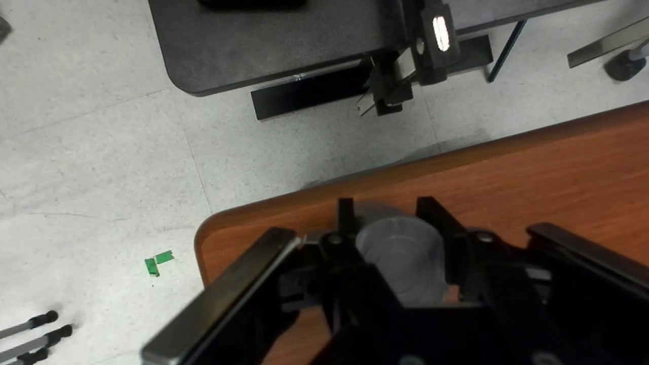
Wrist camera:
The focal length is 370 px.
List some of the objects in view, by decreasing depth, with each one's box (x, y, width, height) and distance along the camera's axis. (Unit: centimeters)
- green tape piece: [155, 250, 19, 14]; 92.3 cm
- green tape piece: [145, 258, 15, 19]; 92.1 cm
- black table: [149, 0, 451, 96]; 23.8 cm

